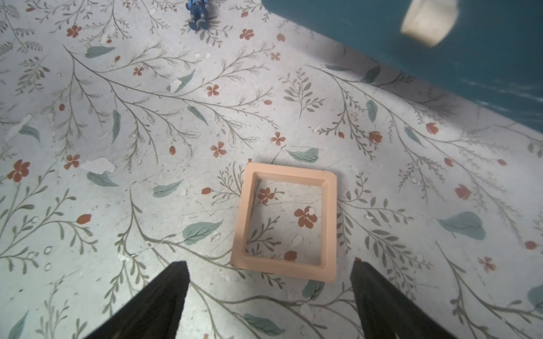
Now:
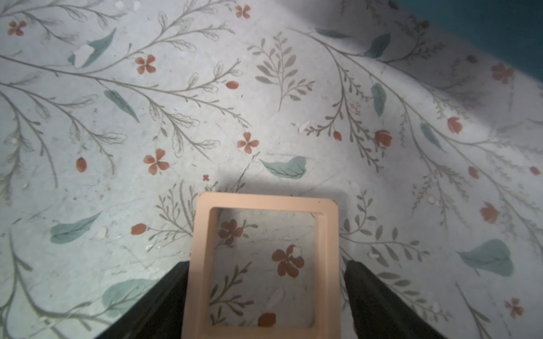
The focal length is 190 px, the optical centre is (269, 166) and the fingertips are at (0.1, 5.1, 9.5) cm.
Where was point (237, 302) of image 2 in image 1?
[270, 242]
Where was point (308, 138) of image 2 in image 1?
[320, 136]
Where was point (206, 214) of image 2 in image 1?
[253, 175]
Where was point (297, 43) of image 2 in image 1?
[312, 75]
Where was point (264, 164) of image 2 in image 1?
[289, 152]
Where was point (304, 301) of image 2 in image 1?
[317, 245]
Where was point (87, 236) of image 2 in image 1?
[174, 193]
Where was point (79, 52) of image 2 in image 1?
[173, 84]
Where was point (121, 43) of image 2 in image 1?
[198, 78]
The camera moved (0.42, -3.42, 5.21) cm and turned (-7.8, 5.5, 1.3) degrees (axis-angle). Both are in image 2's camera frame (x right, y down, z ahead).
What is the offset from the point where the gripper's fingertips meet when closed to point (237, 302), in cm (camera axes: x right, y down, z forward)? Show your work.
Match in image 1: (270, 242)
Lens distortion: small
With the camera's turn undone = (270, 242) rotated by (7.8, -5.5, -1.3) degrees = (253, 214)
Shift in y = 214 - 302 = -88 px
Pixels from centre = 214 - 166 = 48 px
Depth = (focal length × move down - pixels from centre × move ahead) / shift = (190 × (-3.42) - 48 × 5.21) / (-88) = (-649.8 - 250.08) / (-88) = -899.88 / (-88) = 10.2 cm
Right of the camera ≈ -1.7 cm
Down from the camera ≈ 6.9 cm
From the fingertips = (right, down, depth) - fingertips = (-1.7, 6.9, 10.2) - (0.1, 5.1, 9.5) = (-1.8, 1.8, 0.7) cm
Would the fingertips close on that exact spot? no
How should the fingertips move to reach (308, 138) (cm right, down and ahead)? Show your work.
Match in image 1: (320, 136)
Lens distortion: small
With the camera's turn undone = (320, 136) rotated by (7.8, -5.5, -1.3) degrees = (301, 109)
Shift in y = 109 - 138 = -29 px
Pixels from centre = 109 - 166 = -57 px
Depth = (focal length × move down - pixels from centre × move ahead) / shift = (190 × (-3.42) - (-57) × 5.21) / (-29) = (-649.8 - (-296.97)) / (-29) = -352.83 / (-29) = 12.2 cm
Right of the camera = (x - centre x) × depth / focal length = (308 - 269) × 12.2 / 190 = 2.5 cm
Down from the camera = (y - centre y) × depth / focal length = (138 - 166) × 12.2 / 190 = -1.8 cm
From the fingertips = (right, down, depth) - fingertips = (2.5, -1.8, 12.2) - (0.1, 5.1, 9.5) = (2.4, -6.9, 2.7) cm
Would the fingertips close on that exact spot? no
